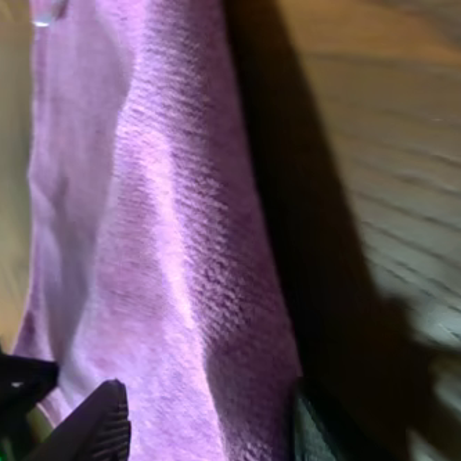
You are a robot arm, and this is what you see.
- find the forward offset of the purple cloth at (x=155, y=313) from the fingertips along the gripper's axis
I need it in centimeters.
= 6.4
- Is the gripper more to the left than the purple cloth is?
= no
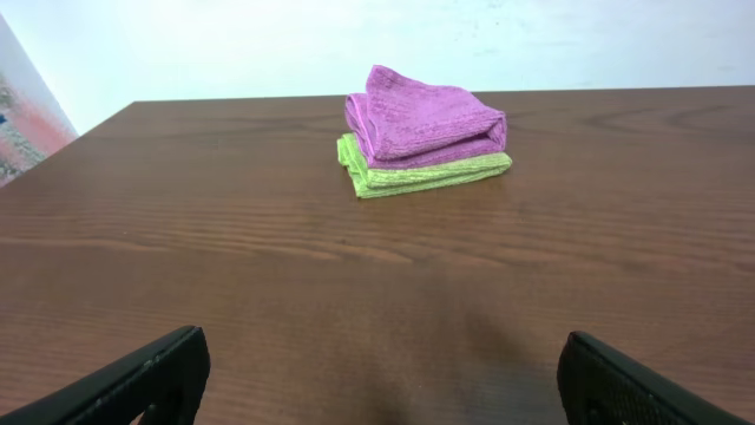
- find the forward offset of the lime-green cloth at (x=375, y=182) from the fingertips along the gripper's axis
I need it in centimeters.
= 27.1
- Is the gripper more to the left than the purple cloth at (x=422, y=124) is?
= yes
